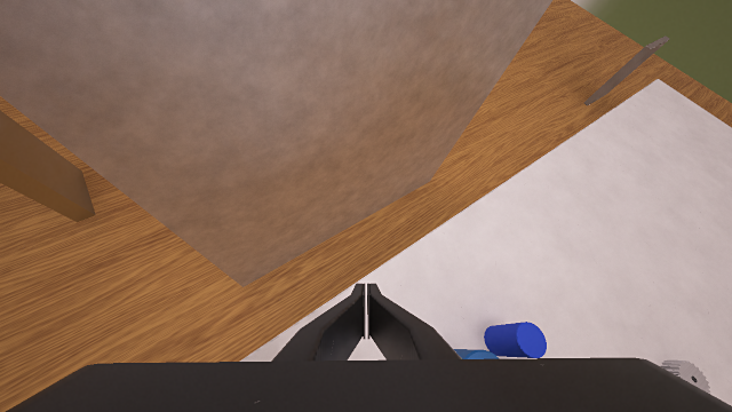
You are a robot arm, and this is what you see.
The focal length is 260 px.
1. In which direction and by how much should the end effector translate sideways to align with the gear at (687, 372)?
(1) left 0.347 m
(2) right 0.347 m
2
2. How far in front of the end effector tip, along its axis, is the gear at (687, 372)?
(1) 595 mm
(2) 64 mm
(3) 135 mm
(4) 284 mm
3
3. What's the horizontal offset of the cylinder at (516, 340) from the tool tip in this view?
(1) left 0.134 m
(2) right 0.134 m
2
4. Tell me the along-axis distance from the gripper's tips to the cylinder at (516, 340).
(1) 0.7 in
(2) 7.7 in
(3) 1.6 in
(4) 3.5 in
4
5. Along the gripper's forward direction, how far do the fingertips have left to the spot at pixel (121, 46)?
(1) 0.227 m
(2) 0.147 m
2
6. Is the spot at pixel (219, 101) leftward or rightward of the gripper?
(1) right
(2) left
2
